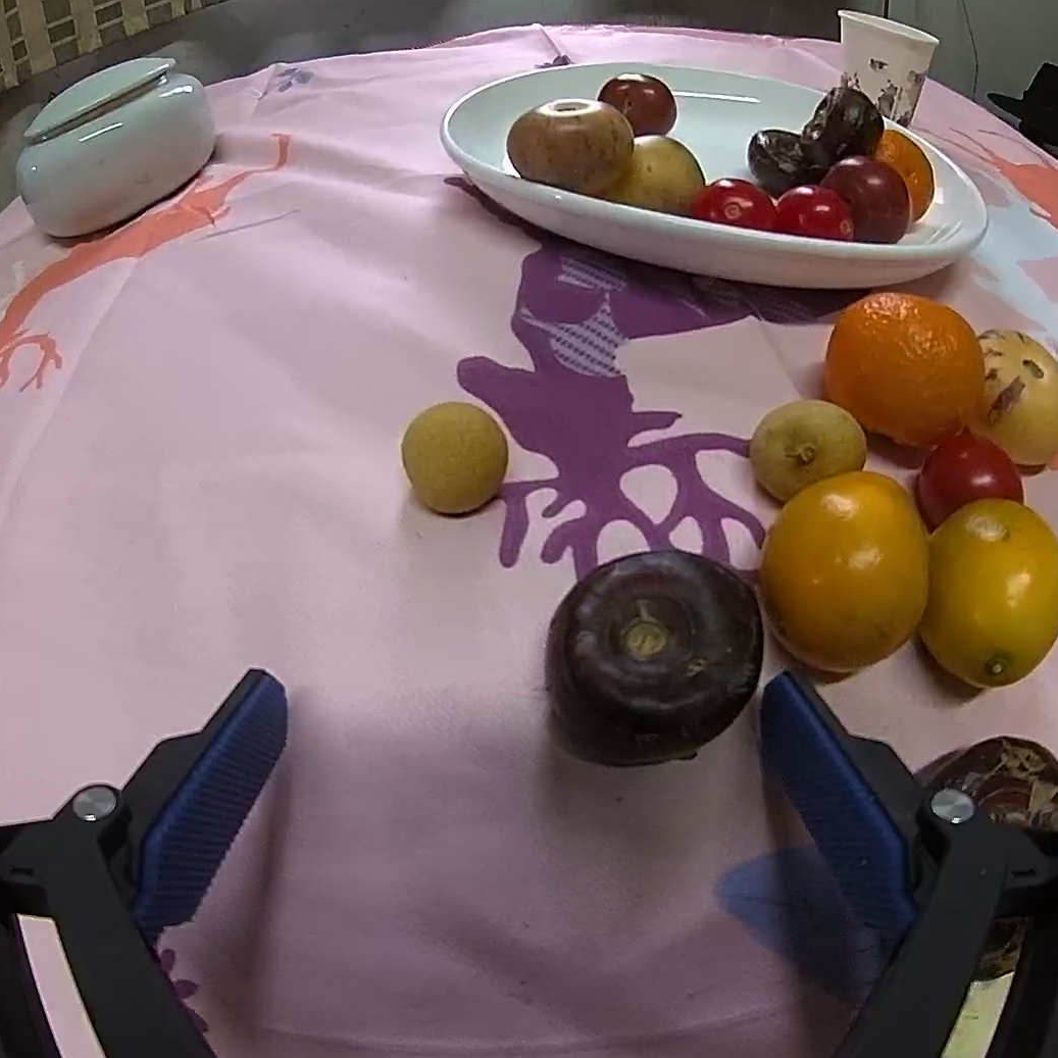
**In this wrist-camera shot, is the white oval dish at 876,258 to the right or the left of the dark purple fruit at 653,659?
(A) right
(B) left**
A

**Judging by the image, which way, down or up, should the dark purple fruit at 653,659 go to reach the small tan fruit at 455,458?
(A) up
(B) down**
A

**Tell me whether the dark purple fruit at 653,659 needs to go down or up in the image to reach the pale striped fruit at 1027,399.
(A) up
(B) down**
A

